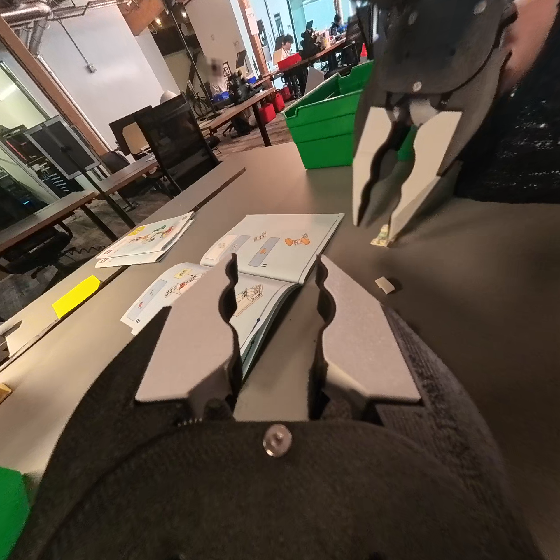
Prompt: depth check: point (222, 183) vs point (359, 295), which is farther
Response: Point (222, 183).

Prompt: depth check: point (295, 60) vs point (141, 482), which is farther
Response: Point (295, 60).

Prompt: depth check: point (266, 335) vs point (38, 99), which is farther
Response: Point (38, 99).

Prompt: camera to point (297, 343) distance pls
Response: 19.7 centimeters.

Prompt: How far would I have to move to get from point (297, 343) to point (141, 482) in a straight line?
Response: 15.9 centimeters.

